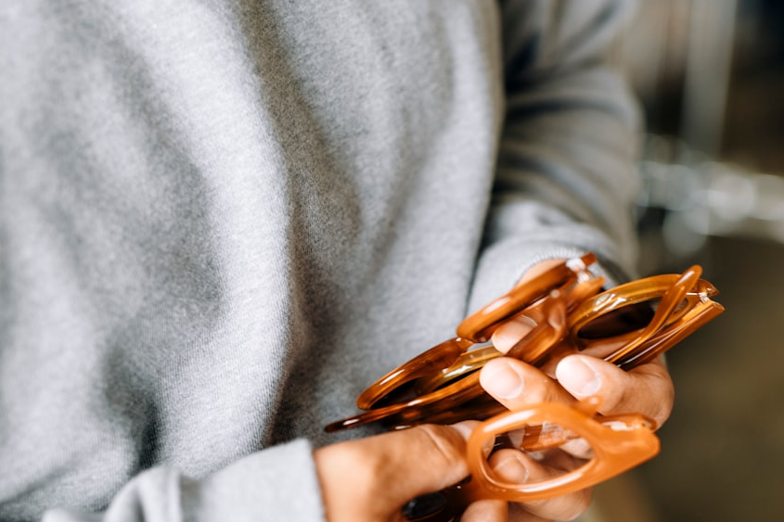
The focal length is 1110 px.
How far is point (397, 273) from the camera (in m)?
0.462
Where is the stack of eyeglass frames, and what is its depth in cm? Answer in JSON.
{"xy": [549, 340], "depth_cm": 39.2}
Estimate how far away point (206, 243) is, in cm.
40.3
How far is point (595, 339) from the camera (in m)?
0.436
